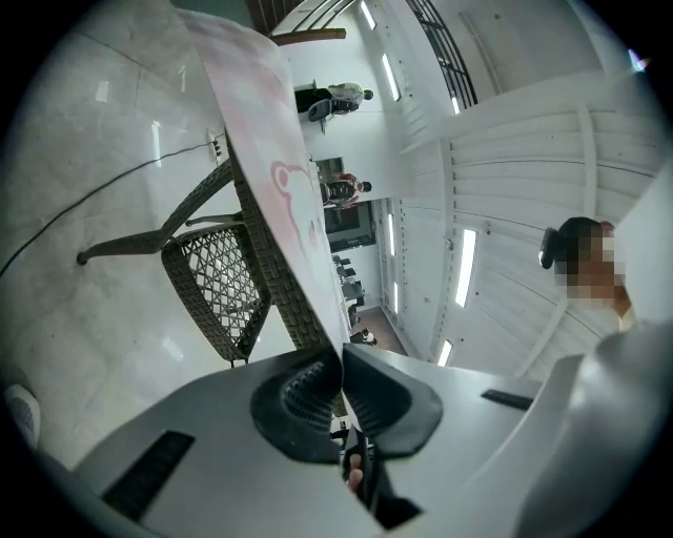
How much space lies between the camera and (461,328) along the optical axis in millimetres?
2660

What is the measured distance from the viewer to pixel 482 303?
2.09 meters

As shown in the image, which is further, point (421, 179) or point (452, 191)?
point (421, 179)

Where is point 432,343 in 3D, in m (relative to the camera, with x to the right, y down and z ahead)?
(2.616, 2.066, 3.781)

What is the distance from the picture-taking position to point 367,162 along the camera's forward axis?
290.5cm

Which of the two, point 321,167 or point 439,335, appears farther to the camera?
point 439,335

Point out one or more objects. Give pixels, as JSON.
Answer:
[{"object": "dark cable", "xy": [104, 185]}, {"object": "brown wicker table", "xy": [215, 290]}, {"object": "tablecloth", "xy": [269, 180]}]

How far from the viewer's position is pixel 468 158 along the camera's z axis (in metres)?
1.66

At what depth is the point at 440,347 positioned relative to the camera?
11.271 ft

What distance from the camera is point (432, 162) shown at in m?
2.44

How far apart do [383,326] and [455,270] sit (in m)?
2.89

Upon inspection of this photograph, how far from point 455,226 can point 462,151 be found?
49.31 inches

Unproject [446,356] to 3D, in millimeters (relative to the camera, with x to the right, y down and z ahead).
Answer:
(2684, 2192, 3193)

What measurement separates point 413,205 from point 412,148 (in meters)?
1.33

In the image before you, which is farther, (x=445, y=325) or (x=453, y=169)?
(x=445, y=325)

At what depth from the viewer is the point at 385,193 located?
333.3cm

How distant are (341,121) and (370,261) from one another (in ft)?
12.47

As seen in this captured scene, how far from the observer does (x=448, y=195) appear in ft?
7.29
